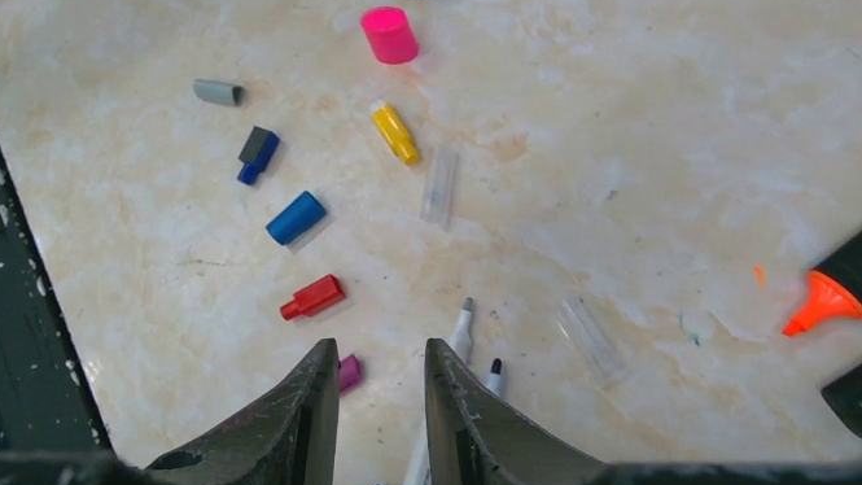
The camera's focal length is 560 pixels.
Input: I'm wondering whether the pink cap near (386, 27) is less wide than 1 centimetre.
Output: no
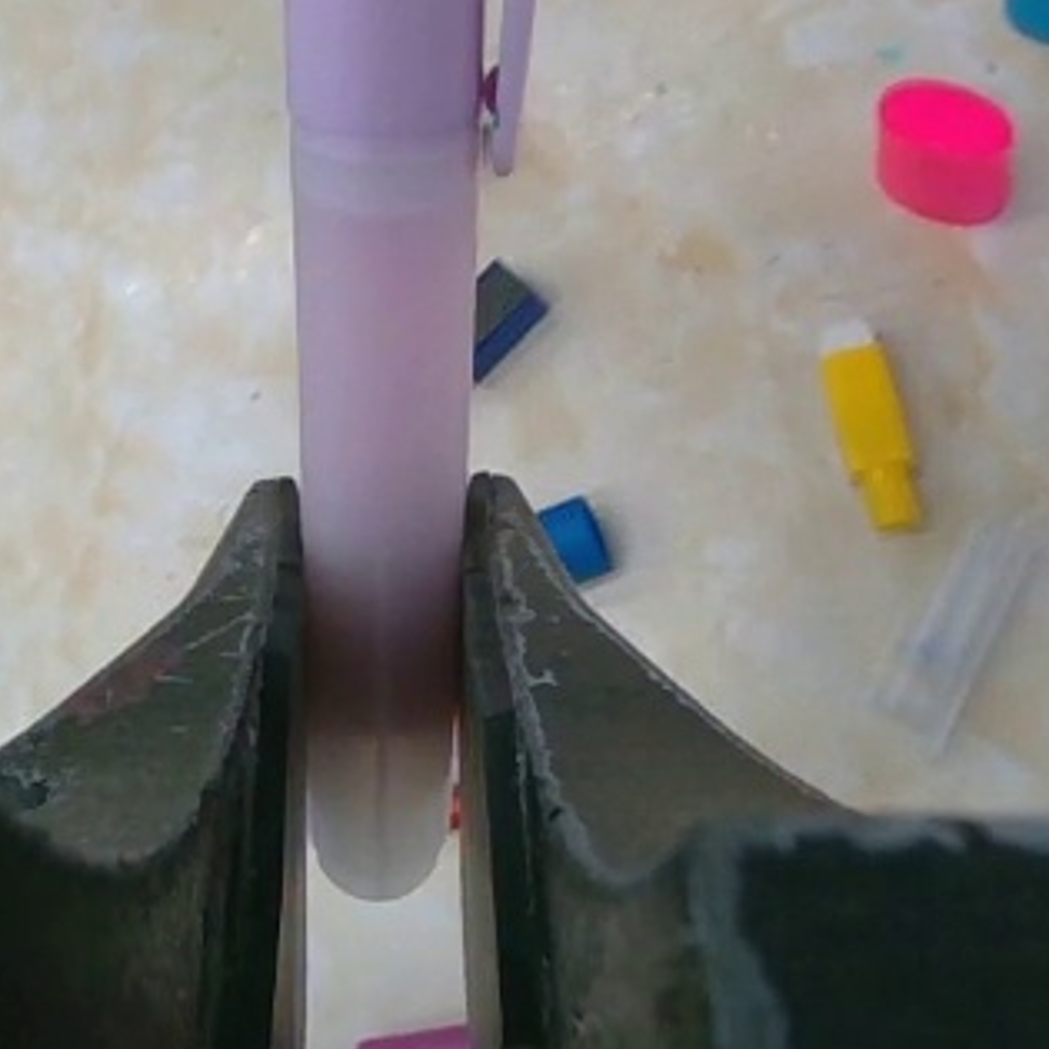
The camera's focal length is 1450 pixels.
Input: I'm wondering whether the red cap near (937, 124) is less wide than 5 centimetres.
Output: yes
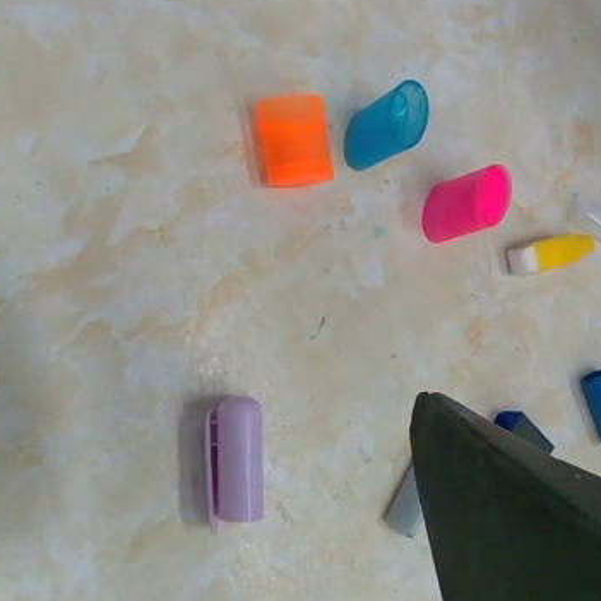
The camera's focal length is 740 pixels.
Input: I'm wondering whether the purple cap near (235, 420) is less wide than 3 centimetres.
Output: yes
